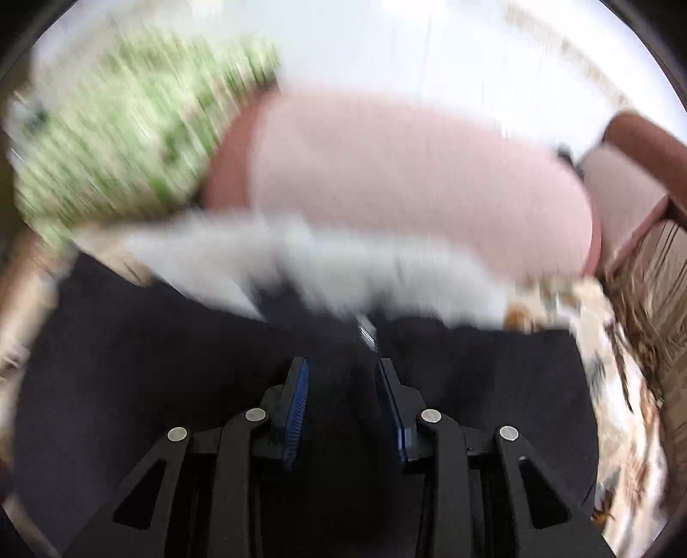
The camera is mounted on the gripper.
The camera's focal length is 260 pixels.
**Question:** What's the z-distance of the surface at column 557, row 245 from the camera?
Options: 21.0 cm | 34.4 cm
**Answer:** 34.4 cm

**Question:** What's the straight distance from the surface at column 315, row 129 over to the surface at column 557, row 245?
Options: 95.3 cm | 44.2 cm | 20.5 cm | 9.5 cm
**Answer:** 44.2 cm

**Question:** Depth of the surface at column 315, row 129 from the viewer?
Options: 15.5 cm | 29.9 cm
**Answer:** 29.9 cm

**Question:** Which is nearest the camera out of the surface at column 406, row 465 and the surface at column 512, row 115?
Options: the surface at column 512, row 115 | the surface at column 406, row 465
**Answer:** the surface at column 406, row 465

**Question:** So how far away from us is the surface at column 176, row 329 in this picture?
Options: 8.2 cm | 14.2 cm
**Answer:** 14.2 cm

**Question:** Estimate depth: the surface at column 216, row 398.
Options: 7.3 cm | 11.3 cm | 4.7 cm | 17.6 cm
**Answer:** 11.3 cm

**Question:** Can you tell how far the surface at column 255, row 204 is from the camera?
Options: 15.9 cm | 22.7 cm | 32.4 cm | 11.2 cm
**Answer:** 32.4 cm

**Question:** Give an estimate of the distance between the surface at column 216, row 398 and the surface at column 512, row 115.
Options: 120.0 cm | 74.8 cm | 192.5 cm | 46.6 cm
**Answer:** 74.8 cm

